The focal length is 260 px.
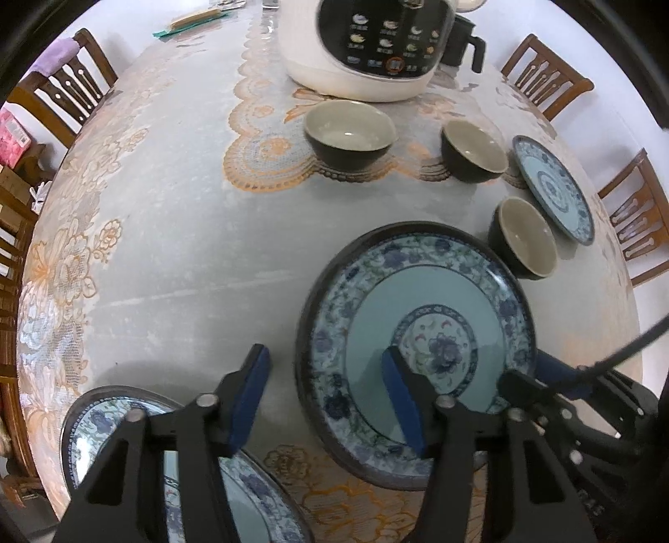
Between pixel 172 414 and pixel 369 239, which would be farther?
pixel 369 239

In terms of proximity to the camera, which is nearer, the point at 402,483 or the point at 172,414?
the point at 172,414

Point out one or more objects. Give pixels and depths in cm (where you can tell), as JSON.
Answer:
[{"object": "blue floral plate", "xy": [418, 329], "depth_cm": 13.0}, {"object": "white rice cooker", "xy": [368, 45]}]

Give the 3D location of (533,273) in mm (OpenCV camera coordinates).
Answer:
(127, -7, 116)

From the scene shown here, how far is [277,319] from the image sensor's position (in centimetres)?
13.1

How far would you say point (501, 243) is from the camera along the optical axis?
0.417 feet

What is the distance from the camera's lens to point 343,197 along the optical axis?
0.515 feet

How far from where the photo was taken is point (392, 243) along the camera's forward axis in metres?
0.136

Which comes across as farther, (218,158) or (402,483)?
(218,158)

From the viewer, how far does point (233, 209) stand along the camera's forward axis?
149 mm

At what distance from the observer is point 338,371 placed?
119 millimetres

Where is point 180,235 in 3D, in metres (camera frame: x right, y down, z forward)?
(-0.091, -0.032, 0.142)

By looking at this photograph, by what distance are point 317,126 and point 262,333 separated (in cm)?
13.3

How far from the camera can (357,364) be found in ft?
0.400

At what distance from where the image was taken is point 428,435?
6.1 cm

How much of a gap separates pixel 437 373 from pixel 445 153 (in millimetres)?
154

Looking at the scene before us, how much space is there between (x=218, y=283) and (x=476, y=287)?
0.153m

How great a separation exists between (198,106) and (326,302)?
232 millimetres
